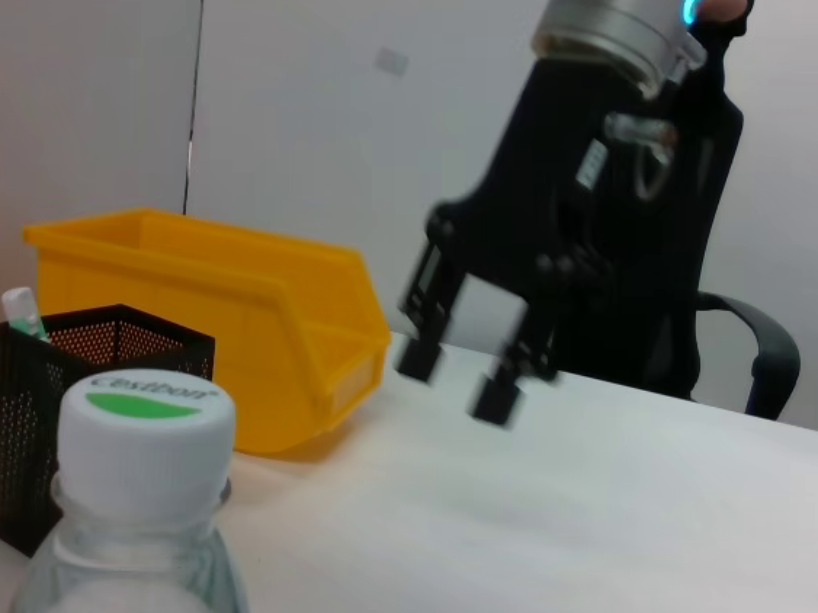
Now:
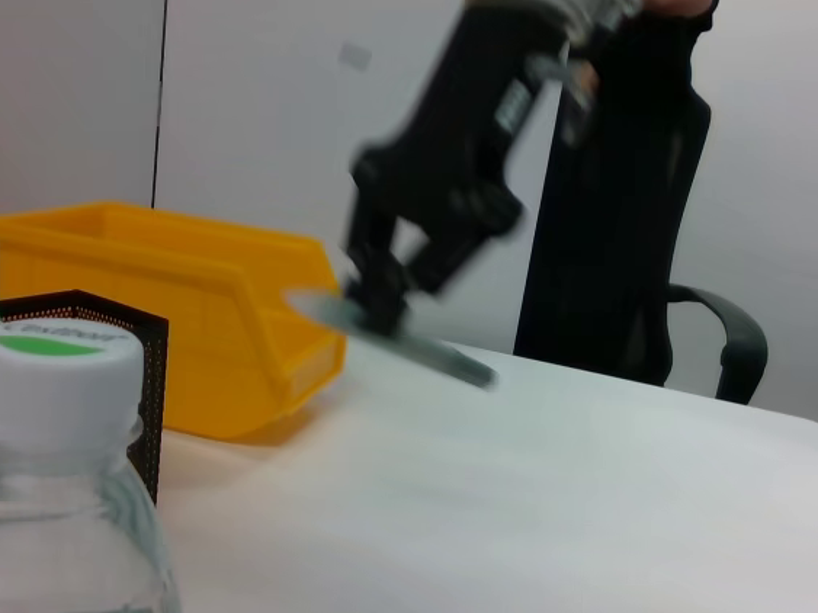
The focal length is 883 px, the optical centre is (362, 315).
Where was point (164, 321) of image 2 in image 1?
[211, 340]
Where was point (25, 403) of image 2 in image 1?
[118, 468]
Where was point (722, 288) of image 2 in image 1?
[749, 295]
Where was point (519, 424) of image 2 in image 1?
[559, 442]
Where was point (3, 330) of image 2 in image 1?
[91, 385]
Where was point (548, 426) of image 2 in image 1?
[588, 444]
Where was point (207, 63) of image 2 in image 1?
[242, 67]
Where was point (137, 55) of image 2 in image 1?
[173, 59]
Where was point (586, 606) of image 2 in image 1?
out of view
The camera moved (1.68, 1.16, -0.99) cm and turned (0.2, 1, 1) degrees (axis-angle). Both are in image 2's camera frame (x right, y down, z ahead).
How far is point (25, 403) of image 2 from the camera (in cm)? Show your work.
In image 1: (118, 468)
Lens distortion: small
Corrected for the turn = (118, 468) rotated by (-0.2, -1, -1) degrees = (104, 476)
Parallax in x = 104 - 25 = 79 px
Pixels from centre = 104 - 362 = -258 px
Depth = (focal length * move right - pixels from centre * move ahead) / parallax = (883 * 1.68 - (-258) * (-0.99)) / 79 = (1483.44 - 255.42) / 79 = 1228.02 / 79 = 15.5 cm
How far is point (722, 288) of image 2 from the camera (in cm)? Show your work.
In image 1: (749, 295)
Lens distortion: small
Corrected for the turn = (749, 295) rotated by (-0.2, -1, -1) degrees = (730, 292)
Parallax in x = 730 - 722 = 8 px, too small to triangulate
Depth by eye: about 245.7 cm
